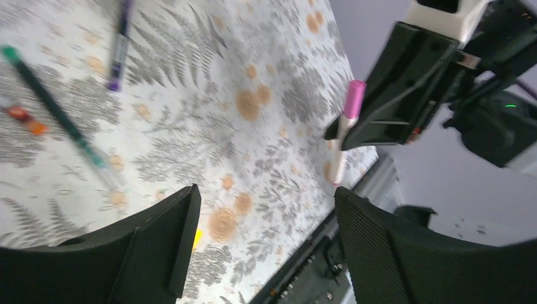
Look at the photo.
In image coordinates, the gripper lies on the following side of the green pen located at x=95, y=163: right.
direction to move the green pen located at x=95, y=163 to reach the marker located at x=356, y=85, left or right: right
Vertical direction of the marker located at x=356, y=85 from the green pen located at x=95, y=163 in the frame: up
